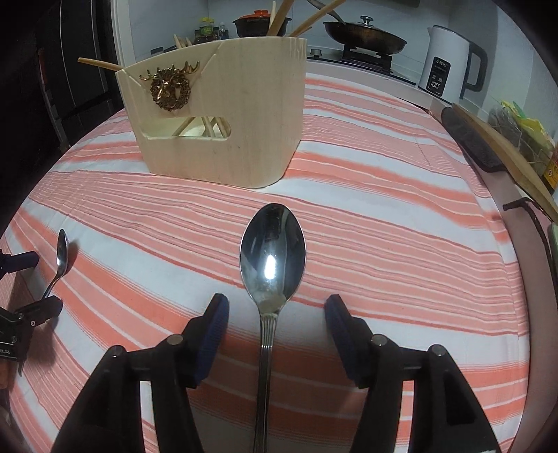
closer to viewer the surface at (340,89) vs the surface at (454,293) = surface at (454,293)
farther one between the surface at (190,195) and the surface at (371,130) = surface at (371,130)
estimated depth of the surface at (411,392) (inches) = 3.3
measured distance the surface at (138,165) to the surface at (340,89) (inches) = 18.0
the surface at (113,199) depth (inches) = 7.1
depth to the surface at (138,165) (inches) = 8.4
